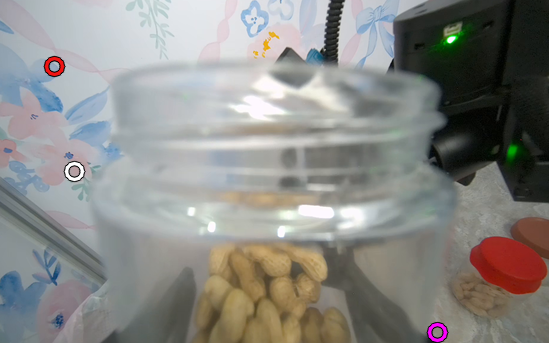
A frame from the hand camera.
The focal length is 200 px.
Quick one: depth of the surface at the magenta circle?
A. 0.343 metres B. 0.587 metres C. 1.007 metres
A.
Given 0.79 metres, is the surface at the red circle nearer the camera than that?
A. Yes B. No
A.
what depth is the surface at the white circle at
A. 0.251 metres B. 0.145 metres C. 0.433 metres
C.
